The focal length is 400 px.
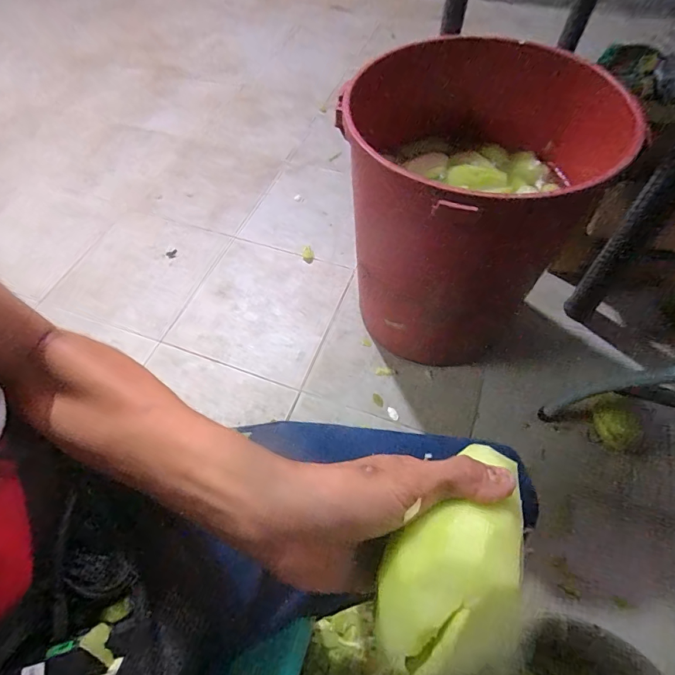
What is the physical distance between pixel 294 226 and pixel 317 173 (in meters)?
0.245

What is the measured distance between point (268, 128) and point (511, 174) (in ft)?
3.550

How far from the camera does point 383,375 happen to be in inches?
37.95

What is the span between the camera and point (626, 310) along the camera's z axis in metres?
1.027

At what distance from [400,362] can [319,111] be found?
3.515ft

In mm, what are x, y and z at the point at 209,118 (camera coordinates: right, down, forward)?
(-493, -845, 1537)

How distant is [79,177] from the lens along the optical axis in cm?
137.6

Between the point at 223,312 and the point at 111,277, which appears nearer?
the point at 223,312

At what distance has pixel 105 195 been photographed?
134.1 centimetres

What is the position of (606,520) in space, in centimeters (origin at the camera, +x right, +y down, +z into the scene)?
(54.2, 36.8, 80.6)

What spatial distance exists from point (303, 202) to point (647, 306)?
99.2 centimetres

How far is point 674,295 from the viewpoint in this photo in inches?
38.22

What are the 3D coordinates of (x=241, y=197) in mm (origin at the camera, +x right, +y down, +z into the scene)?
(-317, -460, 1315)

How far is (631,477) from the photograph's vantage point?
818 millimetres

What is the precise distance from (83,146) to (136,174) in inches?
9.65

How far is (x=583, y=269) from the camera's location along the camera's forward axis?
3.494ft

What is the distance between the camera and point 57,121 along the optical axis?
1.461m

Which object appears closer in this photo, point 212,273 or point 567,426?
point 567,426

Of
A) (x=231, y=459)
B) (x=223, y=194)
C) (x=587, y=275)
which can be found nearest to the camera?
(x=231, y=459)

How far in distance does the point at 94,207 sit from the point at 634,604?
1725 mm

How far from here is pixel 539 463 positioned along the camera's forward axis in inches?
34.66

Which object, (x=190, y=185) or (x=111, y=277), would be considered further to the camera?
(x=190, y=185)

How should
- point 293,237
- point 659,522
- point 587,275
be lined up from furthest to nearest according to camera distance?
point 293,237 → point 587,275 → point 659,522
